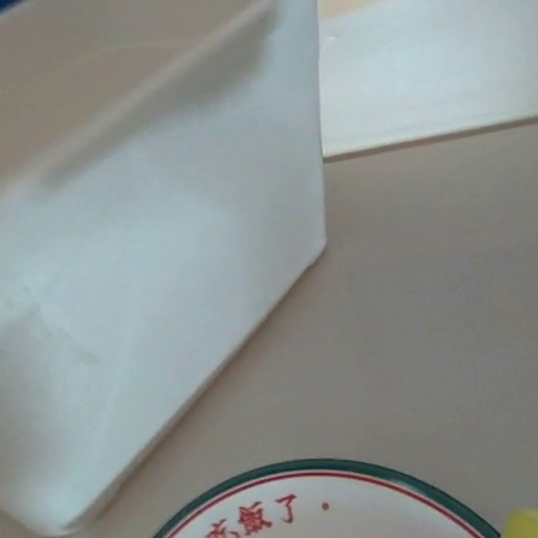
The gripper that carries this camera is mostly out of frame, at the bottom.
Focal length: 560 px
the white translucent rectangular plastic bin at (123, 283) side relative to gripper (left/right) - left
the orange-rayed round white plate at (249, 534) sideways distance from gripper - 1.2 centimeters to the right
gripper advance needed to reach the white translucent rectangular plastic bin at (123, 283) - 15.5 centimeters
gripper advance needed to reach the orange-rayed round white plate at (249, 534) - 11.9 centimeters
